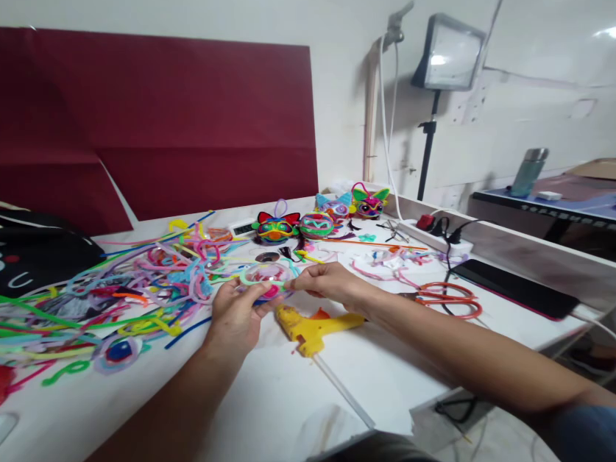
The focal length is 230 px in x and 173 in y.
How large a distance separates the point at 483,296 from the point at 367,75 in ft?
2.39

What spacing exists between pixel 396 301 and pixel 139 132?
2.281ft

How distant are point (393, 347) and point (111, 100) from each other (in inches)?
31.35

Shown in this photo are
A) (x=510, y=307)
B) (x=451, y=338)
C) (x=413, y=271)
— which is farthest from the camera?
(x=413, y=271)

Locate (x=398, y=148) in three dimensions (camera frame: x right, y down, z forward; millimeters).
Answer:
(302, -364, 748)

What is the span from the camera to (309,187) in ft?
2.45

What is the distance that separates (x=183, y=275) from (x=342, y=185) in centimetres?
53.8

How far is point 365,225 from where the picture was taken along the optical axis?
65.0 centimetres

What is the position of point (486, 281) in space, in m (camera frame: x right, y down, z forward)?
(0.367, 0.138, 0.462)

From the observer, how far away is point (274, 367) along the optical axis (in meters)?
0.28

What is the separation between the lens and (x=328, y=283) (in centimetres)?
27.7

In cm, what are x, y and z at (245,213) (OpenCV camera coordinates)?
(-17.8, -6.8, 66.7)

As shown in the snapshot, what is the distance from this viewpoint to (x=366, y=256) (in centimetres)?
49.7

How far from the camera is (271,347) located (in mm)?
315

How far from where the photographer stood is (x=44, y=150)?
0.49 meters

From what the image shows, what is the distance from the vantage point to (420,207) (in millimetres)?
619

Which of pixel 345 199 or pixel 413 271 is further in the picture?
pixel 345 199

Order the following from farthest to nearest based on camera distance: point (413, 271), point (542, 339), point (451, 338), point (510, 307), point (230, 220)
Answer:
point (230, 220) > point (413, 271) > point (510, 307) > point (542, 339) > point (451, 338)

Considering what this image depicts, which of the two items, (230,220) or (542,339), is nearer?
(542,339)

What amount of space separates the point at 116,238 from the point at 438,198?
1.10 meters

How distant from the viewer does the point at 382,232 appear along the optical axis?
597 millimetres

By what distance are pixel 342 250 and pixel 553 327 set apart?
0.36 m
